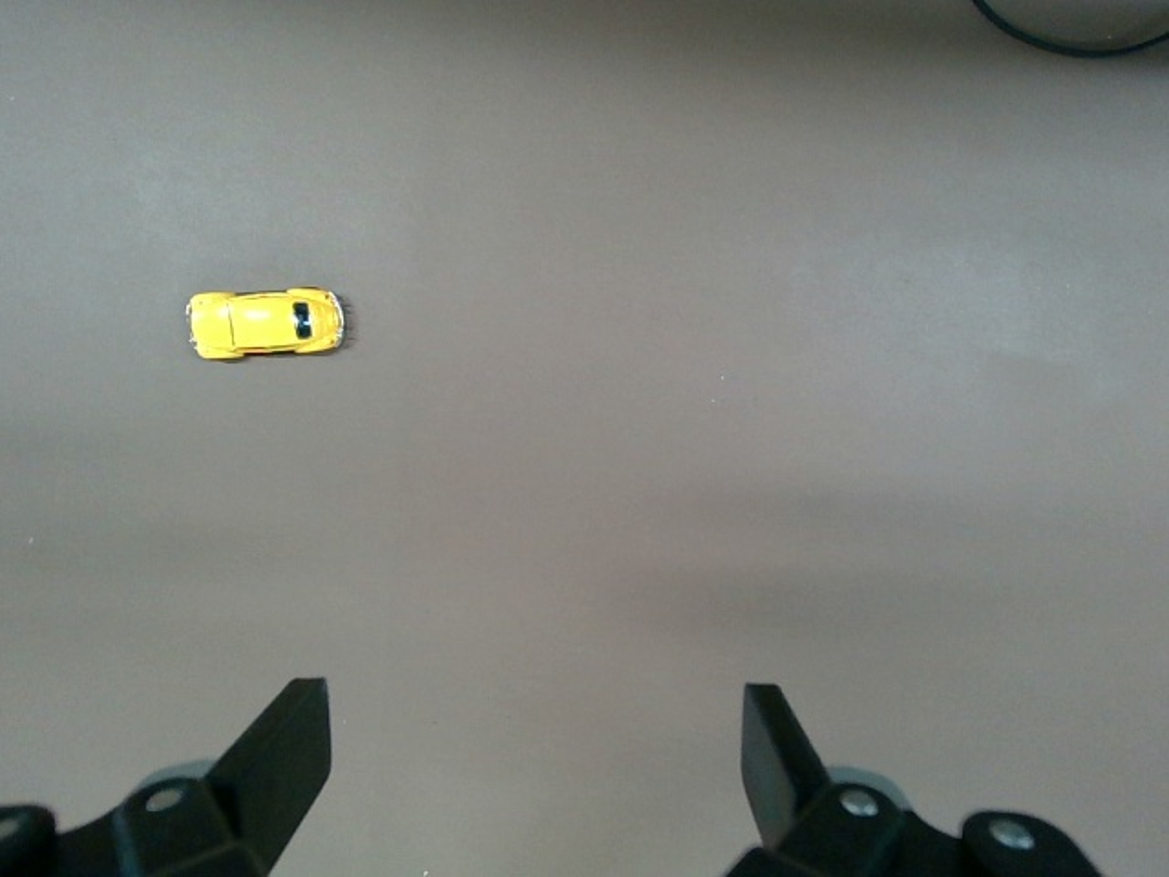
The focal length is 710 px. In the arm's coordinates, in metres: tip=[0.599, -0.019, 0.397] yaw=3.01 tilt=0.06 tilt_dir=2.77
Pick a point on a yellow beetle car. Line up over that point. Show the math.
Yellow beetle car: at (285, 320)
Going straight down, the gripper lands at: (541, 453)
Error right in the picture ≈ -0.177 m
Error up in the picture ≈ 0.104 m
Picture right, in the arm's axes = (cos(yaw), sin(yaw)) = (cos(3.01), sin(3.01)) = (-0.991, 0.131)
Picture up, in the arm's axes = (-sin(yaw), cos(yaw)) = (-0.131, -0.991)
Move = error right × picture right + error up × picture up = -0.177 × (-0.991, 0.131) + 0.104 × (-0.131, -0.991) = (0.162, -0.126) m
New position = tip + move = (0.599, -0.019) + (0.162, -0.126) = (0.761, -0.145) m
Length of the move = √(0.162² + (-0.126)²) = 0.205 m
Lined up already (within 0.02 m)? 0.205 ≥ 0.02, so no
